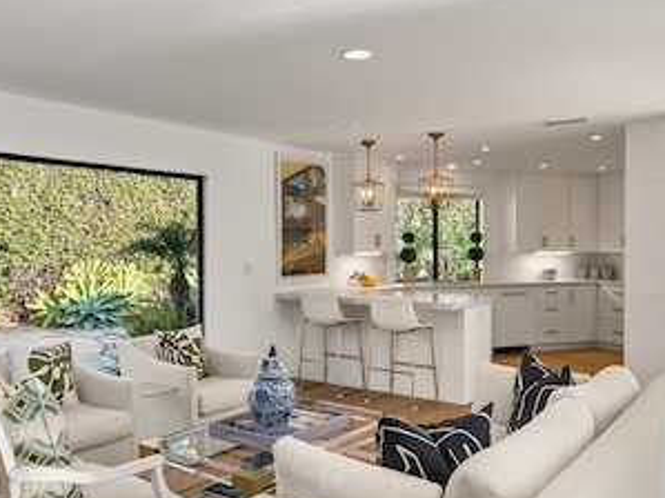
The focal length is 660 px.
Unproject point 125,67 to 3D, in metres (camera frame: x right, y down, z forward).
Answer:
(-1.22, -1.05, 3.86)

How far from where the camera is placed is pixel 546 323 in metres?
9.12

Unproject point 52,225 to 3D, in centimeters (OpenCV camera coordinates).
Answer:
(-253, -20, 580)

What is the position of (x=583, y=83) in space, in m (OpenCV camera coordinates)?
(1.60, -1.05, 4.39)

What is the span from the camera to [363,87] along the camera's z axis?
443cm

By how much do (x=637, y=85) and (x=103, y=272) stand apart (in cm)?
460

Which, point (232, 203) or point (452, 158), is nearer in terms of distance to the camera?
point (232, 203)

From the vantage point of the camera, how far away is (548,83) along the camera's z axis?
438 centimetres

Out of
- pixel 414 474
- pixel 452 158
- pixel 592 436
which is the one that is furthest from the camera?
pixel 452 158

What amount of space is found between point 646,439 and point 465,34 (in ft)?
6.81

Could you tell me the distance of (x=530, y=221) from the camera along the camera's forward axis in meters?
9.16

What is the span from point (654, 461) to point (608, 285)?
24.3 ft

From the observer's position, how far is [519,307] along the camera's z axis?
8.96m

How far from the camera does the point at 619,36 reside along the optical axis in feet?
11.3

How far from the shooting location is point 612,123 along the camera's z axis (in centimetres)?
582

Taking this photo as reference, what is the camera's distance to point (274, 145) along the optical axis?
21.9 ft

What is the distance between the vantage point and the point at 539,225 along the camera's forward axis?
30.2ft

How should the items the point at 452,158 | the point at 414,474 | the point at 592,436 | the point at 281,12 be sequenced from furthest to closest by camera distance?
the point at 452,158 > the point at 281,12 > the point at 592,436 > the point at 414,474

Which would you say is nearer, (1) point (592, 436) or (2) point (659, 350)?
(1) point (592, 436)

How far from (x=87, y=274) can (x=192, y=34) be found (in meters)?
3.41

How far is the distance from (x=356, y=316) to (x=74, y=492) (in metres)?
4.49

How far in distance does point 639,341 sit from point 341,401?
2609 mm

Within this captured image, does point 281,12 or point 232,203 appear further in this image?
point 232,203
